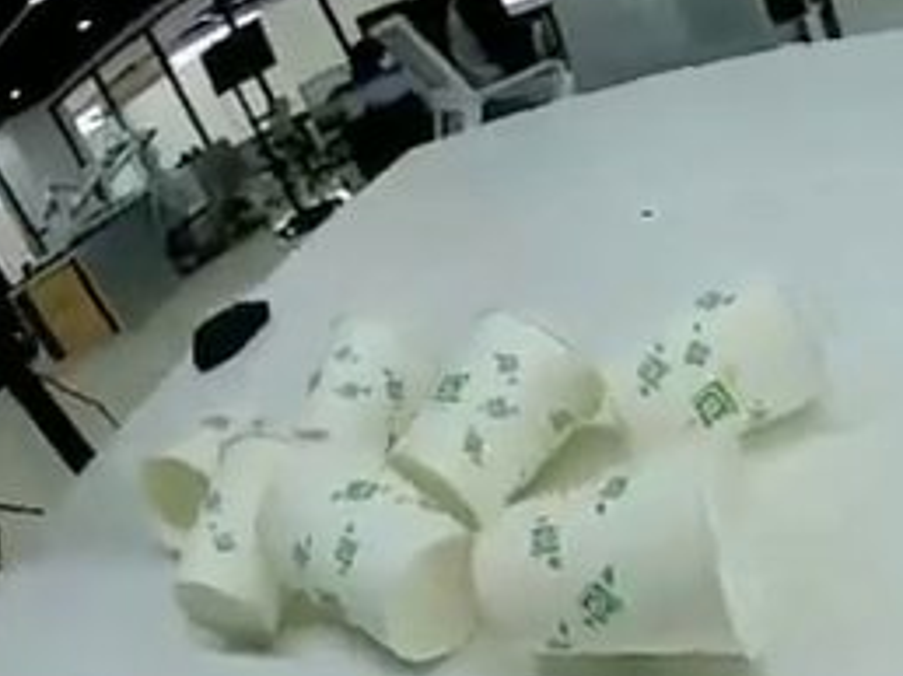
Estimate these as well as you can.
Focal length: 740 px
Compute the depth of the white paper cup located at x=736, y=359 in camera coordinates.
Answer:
0.281 m
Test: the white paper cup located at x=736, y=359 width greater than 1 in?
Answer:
yes
